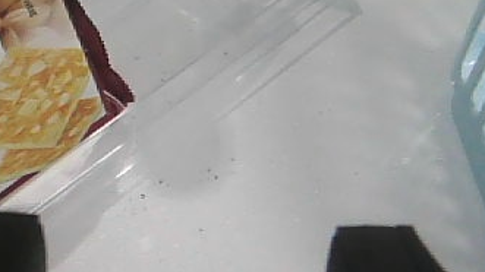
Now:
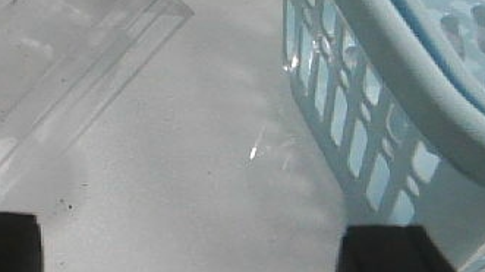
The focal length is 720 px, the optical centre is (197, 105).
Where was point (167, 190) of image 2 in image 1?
[312, 182]
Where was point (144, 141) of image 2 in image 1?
[295, 128]
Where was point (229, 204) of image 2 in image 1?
[372, 208]
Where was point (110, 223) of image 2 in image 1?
[252, 201]
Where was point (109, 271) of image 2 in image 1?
[244, 247]
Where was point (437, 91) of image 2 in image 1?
out of view
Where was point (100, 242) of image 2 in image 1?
[239, 217]
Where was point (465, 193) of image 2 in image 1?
out of view
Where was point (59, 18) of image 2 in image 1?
out of view
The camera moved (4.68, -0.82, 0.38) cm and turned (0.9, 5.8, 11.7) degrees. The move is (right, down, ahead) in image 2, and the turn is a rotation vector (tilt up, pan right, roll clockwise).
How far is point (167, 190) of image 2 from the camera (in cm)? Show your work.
Same point in image 1: (312, 182)
Lens distortion: small
Without the rotation = (312, 182) rotated by (-0.9, -5.8, -11.7) degrees = (253, 175)
Parallax in x = 253 - 167 = 86 px
Pixels from centre = 253 - 197 = 56 px
Depth = (focal length * move right - pixels from centre * move ahead) / parallax = (720 * 4.68 - 56 * 0.38) / 86 = (3369.6 - 21.28) / 86 = 3348.32 / 86 = 38.9 cm
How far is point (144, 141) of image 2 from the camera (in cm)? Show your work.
Same point in image 1: (295, 128)
Lens distortion: small
Without the rotation = (295, 128) rotated by (-0.9, -5.8, -11.7) degrees = (226, 126)
Parallax in x = 226 - 144 = 82 px
Pixels from centre = 226 - 197 = 29 px
Depth = (focal length * move right - pixels from centre * move ahead) / parallax = (720 * 4.68 - 29 * 0.38) / 82 = (3369.6 - 11.02) / 82 = 3358.58 / 82 = 41.0 cm
